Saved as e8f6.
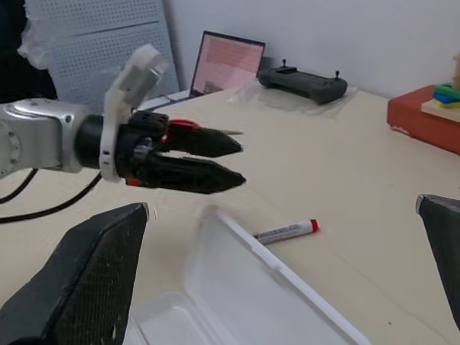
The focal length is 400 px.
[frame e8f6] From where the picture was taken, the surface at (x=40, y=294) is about 6.4 centimetres away.
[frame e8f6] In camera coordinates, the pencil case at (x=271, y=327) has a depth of 27.4 centimetres.
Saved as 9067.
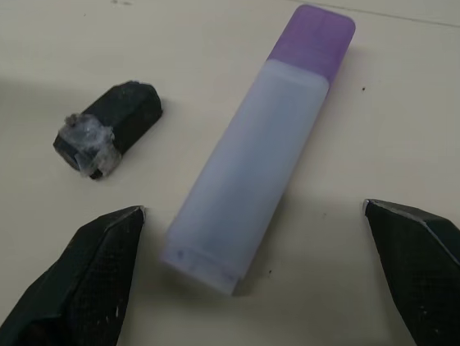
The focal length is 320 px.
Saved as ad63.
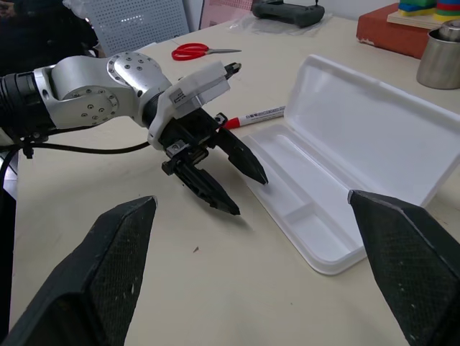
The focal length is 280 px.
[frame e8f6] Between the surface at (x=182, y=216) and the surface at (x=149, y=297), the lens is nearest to the surface at (x=149, y=297).
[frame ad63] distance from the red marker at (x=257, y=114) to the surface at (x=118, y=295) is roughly 36.2 centimetres
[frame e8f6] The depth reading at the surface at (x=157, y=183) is 32.9 centimetres.
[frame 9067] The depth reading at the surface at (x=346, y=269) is 10.0 centimetres.
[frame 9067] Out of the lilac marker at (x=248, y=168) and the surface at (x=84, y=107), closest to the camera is the lilac marker at (x=248, y=168).
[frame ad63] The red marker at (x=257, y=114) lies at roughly 40.5 centimetres from the camera.
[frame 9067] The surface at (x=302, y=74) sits 11.3 centimetres from the camera.
